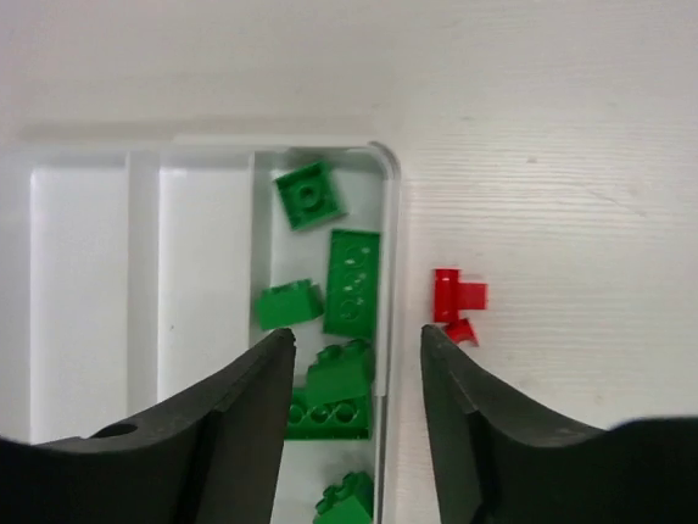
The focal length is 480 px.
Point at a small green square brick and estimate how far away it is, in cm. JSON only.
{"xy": [340, 374], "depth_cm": 25.8}
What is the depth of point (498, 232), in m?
0.292
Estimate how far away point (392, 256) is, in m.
0.256
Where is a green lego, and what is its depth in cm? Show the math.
Position in the image: (353, 263)
Endpoints: (349, 335), (356, 231)
Span in pixels = √((356 − 349)² + (335 − 231)²) = 104 px
Physical span ≈ 6.2 cm
Distance = focal length × physical span ÷ span in pixels = 480 × 6.2 ÷ 104 = 28.6 cm
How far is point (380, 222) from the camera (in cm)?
29.2
